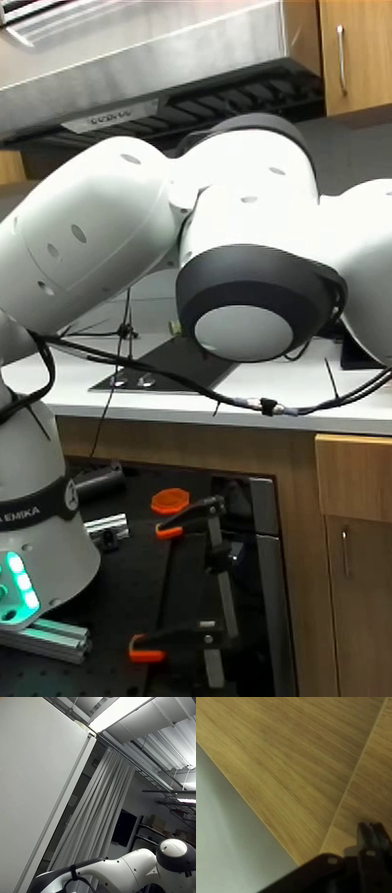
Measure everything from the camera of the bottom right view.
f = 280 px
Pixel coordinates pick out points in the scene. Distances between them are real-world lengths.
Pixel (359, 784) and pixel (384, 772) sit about 2.2 cm from each other.
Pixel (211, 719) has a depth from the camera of 44.0 cm.
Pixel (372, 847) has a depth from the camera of 12.9 cm.
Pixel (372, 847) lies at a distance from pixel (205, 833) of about 32.2 cm.
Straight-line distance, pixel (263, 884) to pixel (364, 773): 22.6 cm.
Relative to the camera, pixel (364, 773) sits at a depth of 18.7 cm.
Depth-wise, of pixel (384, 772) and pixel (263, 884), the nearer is pixel (384, 772).
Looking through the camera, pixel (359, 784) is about 19.1 cm away.
